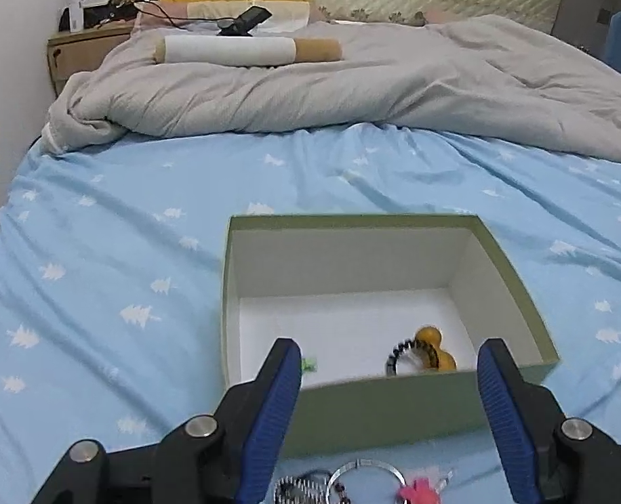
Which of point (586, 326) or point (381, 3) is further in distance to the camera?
point (381, 3)

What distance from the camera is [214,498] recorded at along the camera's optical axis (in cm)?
6.5

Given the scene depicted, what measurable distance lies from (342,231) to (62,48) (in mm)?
1446

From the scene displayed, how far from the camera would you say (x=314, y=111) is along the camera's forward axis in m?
0.692

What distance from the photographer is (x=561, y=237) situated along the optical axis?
533mm

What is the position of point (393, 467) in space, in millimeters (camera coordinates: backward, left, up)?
(-299, -60, -175)

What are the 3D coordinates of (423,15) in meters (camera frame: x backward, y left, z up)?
(-1.514, -0.440, 1.003)

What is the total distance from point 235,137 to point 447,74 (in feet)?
1.384

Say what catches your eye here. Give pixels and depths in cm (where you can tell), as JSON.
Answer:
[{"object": "grey duvet", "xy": [367, 93], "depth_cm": 70.5}, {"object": "rolled bolster", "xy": [251, 51], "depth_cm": 81.9}, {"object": "nightstand", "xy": [82, 56], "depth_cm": 122.9}, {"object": "green clip", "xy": [310, 366]}, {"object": "open green box", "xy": [428, 405], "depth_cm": 27.6}, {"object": "black hair tie", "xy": [411, 358]}]

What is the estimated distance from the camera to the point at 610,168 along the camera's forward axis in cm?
72.8

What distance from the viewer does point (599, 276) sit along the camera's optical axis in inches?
18.73

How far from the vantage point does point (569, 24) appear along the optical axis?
5.060ft

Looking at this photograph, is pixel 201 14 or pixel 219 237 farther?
pixel 201 14

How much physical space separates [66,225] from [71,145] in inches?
7.83

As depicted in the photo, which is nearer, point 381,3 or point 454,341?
point 454,341

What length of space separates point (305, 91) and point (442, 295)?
43.9cm

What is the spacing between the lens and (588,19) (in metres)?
1.517

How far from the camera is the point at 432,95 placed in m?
0.714
